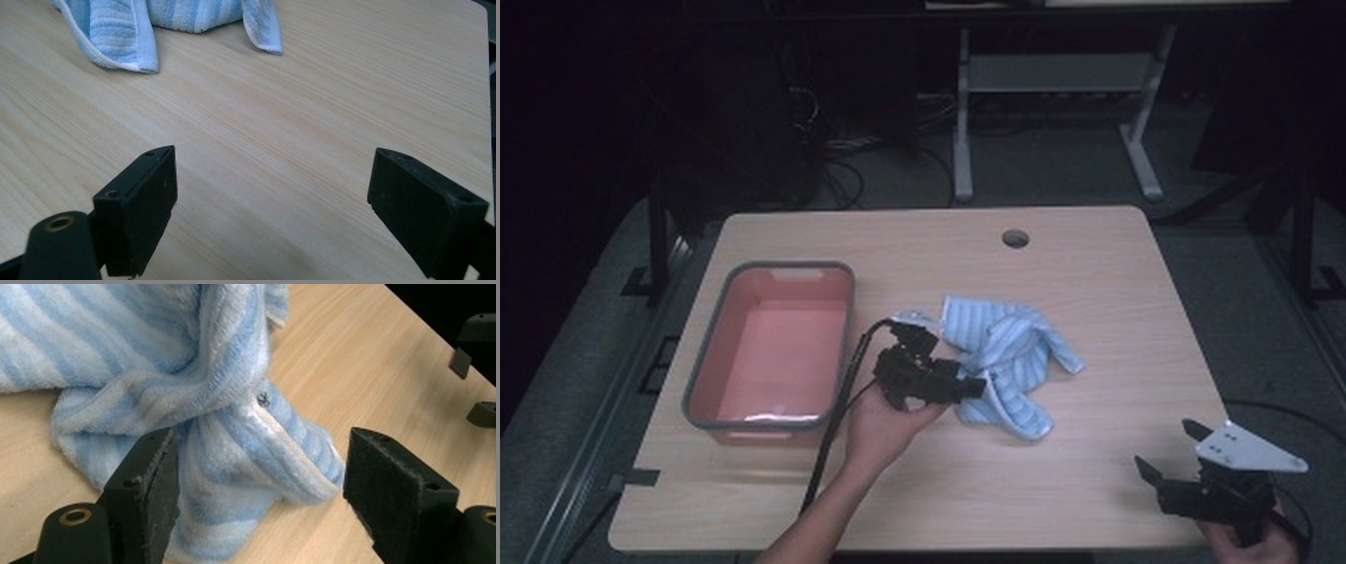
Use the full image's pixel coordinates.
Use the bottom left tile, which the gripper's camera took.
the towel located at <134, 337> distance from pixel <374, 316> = 26.3cm
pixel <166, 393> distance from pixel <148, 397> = 1.1cm
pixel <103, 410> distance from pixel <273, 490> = 8.2cm
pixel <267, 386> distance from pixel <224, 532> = 6.7cm
